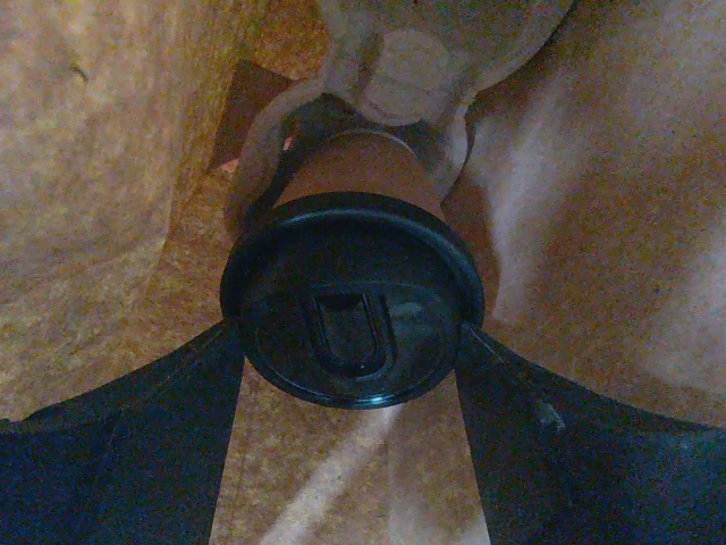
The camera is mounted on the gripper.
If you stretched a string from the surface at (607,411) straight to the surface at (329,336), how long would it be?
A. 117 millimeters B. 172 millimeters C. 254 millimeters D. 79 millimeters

D

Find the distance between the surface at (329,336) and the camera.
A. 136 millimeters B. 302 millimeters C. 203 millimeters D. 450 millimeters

A

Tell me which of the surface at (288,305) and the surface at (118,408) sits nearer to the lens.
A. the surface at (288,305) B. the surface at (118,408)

B

